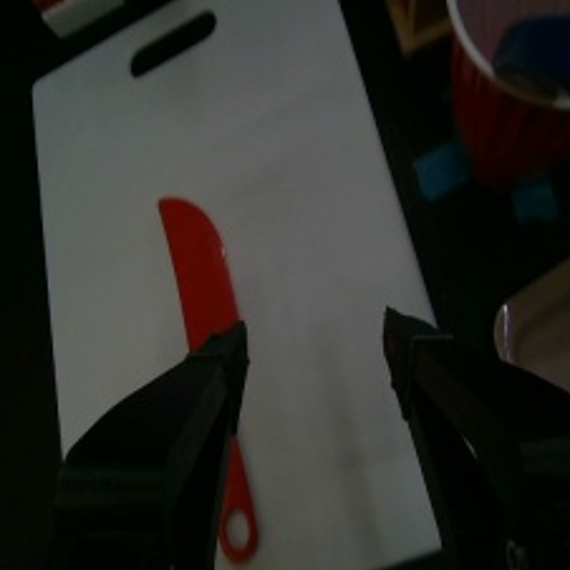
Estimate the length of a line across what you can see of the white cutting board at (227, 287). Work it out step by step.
Actual size ≈ 27.1 cm
Endpoints: (52, 302), (417, 272)
Size in pixels = √((417 - 52)² + (302 - 272)²) = 366 px
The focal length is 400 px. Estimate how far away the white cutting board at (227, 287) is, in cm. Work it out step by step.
Distance from the camera = focal length × actual size / size in pixels = 400 × 27.1 / 366 = 29.6 cm
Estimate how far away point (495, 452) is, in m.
0.08
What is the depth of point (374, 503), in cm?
22.9
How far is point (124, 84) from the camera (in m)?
0.34
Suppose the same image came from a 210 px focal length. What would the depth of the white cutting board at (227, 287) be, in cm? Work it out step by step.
Distance from the camera = focal length × actual size / size in pixels = 210 × 27.1 / 366 = 15.5 cm
